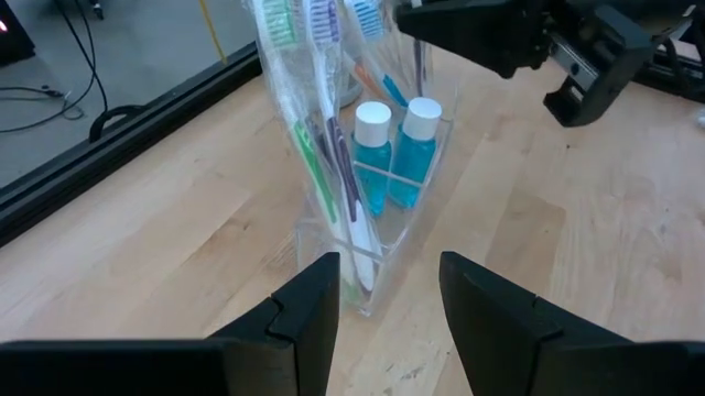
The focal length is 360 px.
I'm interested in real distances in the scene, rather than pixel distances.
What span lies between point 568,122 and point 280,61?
160 mm

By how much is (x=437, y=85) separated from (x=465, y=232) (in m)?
0.21

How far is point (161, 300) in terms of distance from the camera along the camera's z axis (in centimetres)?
23.4

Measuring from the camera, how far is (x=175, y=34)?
2.06 meters

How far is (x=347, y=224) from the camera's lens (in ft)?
0.69

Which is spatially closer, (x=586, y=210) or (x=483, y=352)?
(x=483, y=352)

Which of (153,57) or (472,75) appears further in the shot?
(153,57)

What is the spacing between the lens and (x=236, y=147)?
0.33 m

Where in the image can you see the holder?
[379, 222]

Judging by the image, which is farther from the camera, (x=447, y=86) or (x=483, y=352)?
(x=447, y=86)

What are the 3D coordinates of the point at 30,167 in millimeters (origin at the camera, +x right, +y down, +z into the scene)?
(-1249, -131, 1357)

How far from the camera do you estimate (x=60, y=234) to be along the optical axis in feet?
0.85

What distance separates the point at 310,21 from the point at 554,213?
10.18 inches

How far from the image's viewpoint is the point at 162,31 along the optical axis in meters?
2.08

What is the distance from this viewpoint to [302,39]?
172 mm

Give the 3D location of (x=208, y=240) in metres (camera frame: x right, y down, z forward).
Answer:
(-0.109, 0.029, 0.266)

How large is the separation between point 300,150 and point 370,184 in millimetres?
78

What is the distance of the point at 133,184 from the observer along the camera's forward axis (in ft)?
0.96
